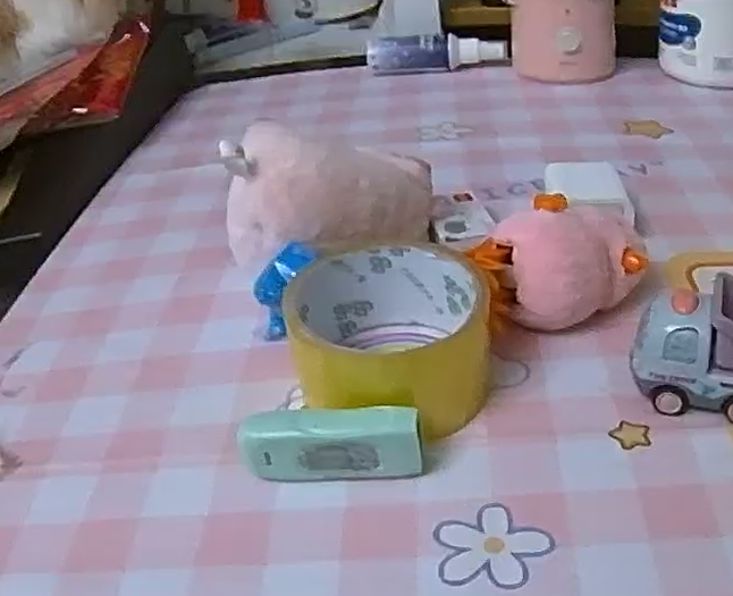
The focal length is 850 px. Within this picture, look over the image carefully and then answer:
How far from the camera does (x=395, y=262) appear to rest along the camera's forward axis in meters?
0.371

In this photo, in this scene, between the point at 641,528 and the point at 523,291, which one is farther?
the point at 523,291

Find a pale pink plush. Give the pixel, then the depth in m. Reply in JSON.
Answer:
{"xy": [319, 190], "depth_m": 0.385}

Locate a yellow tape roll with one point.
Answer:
(389, 337)

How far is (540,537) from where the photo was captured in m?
0.271

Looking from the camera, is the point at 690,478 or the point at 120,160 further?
the point at 120,160

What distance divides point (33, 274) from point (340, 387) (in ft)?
1.043

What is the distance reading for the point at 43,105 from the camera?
0.565m

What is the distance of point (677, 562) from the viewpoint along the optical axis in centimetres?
25.4

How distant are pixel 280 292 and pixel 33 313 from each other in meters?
0.174

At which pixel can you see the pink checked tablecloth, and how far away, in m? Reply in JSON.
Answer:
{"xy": [205, 559], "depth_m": 0.283}

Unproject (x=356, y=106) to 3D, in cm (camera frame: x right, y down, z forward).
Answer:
(-0.9, -15.1, 65.4)

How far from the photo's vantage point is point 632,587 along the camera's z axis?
0.815 ft

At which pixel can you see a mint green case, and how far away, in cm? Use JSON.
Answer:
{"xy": [333, 445], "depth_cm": 29.7}

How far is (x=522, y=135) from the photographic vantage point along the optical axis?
1.861 feet

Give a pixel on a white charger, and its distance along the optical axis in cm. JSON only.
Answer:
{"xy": [591, 186], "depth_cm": 43.4}

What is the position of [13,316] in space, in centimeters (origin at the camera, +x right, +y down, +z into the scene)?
(-20.0, 0.3, 45.6)

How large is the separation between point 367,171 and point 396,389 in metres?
0.133

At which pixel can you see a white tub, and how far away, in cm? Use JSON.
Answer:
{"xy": [716, 25], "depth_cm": 60.6}

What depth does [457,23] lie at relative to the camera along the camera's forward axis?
0.740 meters

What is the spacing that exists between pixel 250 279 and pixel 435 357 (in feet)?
0.543

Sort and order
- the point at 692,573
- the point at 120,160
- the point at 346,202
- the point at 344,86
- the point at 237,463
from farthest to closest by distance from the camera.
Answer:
the point at 344,86, the point at 120,160, the point at 346,202, the point at 237,463, the point at 692,573

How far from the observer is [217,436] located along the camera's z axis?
13.34 inches
